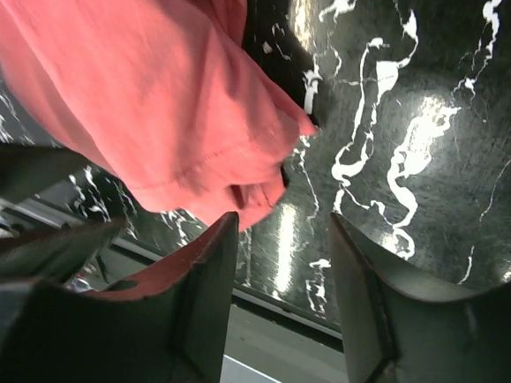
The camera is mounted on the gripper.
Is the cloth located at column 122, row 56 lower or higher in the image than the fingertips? Higher.
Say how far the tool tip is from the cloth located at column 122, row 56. Approximately 10.9 cm.
